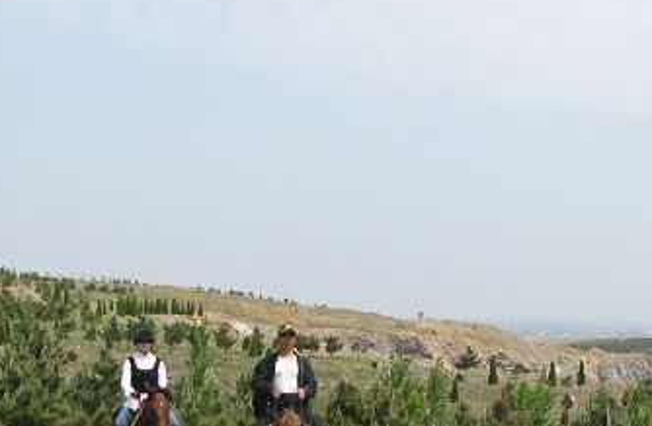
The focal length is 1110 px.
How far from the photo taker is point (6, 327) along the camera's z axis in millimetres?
58367

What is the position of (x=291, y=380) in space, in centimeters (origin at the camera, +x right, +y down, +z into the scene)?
(-47, 230, 1523)

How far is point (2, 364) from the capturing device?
4125 cm

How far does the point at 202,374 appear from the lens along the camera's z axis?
45.2 metres

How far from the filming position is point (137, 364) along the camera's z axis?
16871mm

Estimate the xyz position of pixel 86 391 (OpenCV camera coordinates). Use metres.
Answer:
(-8.39, 6.26, 38.60)

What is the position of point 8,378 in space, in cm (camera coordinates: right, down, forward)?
(-1145, 595, 3966)

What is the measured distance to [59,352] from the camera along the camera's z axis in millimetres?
51092

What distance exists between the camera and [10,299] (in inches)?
2940

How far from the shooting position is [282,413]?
585 inches

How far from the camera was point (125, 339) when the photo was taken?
68276mm

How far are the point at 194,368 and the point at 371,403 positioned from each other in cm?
1800

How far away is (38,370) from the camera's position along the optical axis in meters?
39.9
